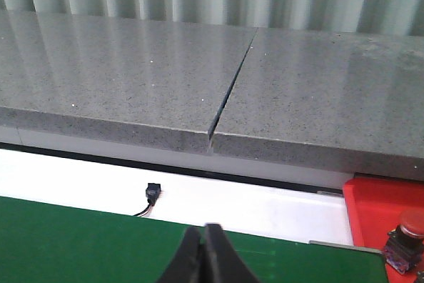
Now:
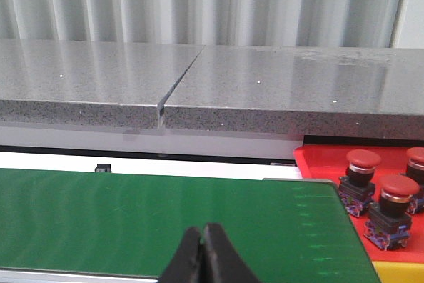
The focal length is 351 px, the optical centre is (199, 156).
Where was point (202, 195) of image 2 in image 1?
[249, 259]
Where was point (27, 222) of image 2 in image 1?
[92, 281]
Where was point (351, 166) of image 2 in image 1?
[402, 227]
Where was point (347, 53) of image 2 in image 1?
[414, 48]
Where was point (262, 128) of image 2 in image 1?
[312, 162]
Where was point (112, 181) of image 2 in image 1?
[164, 231]
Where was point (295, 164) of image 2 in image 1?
[342, 195]
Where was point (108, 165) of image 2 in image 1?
[158, 186]
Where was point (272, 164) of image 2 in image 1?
[319, 192]
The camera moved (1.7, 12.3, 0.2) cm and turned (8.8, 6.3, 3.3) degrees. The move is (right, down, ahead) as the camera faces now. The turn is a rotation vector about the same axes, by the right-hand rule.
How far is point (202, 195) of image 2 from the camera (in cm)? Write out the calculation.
Same point in image 1: (249, 259)
Lens distortion: small
With the camera's turn undone = (249, 259) rotated by (-8.8, -6.3, -3.3) degrees = (220, 317)
Disparity in y = 317 - 195 = 122 px
Pixels from centre = 317 - 156 = 161 px
Depth = (focal length * move down - pixels from centre * move ahead) / disparity = (351 * 12.3 - 161 * 0.2) / 122 = (4317.3 - 32.2) / 122 = 4285.1 / 122 = 35.1 cm
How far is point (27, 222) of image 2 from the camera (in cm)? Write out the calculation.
Same point in image 1: (92, 281)
Lens distortion: small
With the camera's turn undone = (92, 281) rotated by (-8.8, -6.3, -3.3) degrees = (48, 361)
Disparity in y = 361 - 222 = 139 px
Pixels from centre = 361 - 156 = 205 px
Depth = (focal length * move down - pixels from centre * move ahead) / disparity = (351 * 12.3 - 205 * 0.2) / 139 = (4317.3 - 41) / 139 = 4276.3 / 139 = 30.8 cm
